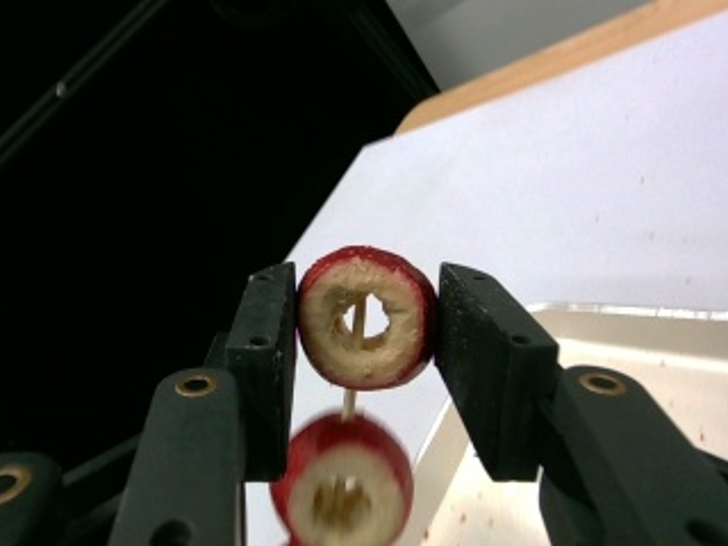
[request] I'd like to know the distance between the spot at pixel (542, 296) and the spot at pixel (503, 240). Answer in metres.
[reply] 0.061 metres
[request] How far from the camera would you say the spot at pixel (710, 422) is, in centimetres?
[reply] 16.9 centimetres
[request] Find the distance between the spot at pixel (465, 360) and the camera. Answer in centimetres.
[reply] 8.6 centimetres
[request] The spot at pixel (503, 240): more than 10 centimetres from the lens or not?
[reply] yes
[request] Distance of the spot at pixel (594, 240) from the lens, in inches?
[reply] 10.2 inches
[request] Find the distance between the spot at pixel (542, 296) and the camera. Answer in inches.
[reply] 10.1 inches
